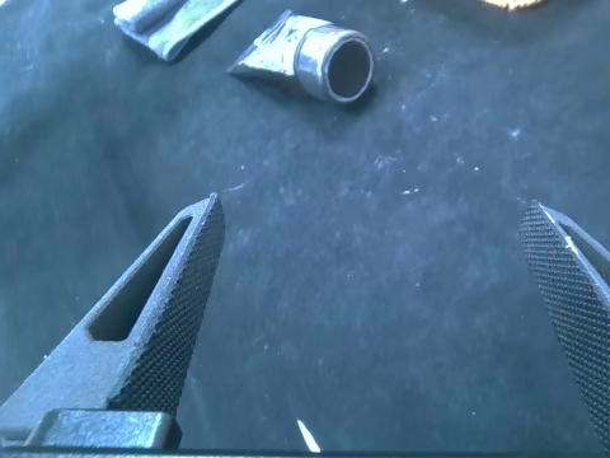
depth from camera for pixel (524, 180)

Maybe 22.2 centimetres.

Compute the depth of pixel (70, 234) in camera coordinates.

Depth: 34.6 centimetres.

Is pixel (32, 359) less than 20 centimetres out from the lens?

No.

